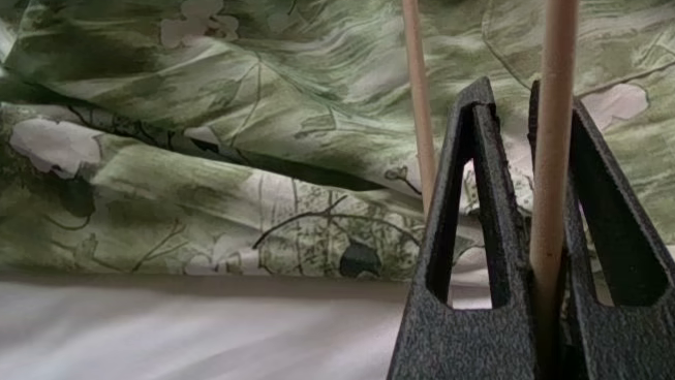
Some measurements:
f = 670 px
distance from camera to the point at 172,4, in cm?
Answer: ~39.7 centimetres
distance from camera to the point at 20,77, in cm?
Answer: ~40.6 centimetres
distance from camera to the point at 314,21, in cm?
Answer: ~41.4 centimetres
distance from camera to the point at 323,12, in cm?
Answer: ~41.3 centimetres
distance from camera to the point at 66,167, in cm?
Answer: ~37.0 centimetres
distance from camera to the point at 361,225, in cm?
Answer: ~32.4 centimetres
